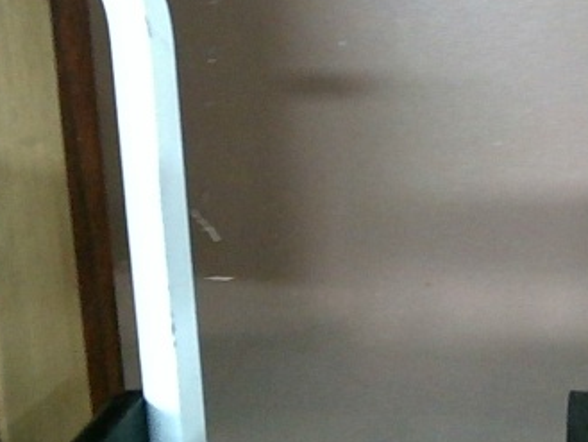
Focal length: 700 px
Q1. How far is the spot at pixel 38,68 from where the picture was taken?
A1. Approximately 6.2 inches

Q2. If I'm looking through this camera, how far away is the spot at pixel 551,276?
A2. Approximately 10.2 inches

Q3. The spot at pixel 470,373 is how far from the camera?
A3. Approximately 11.0 inches

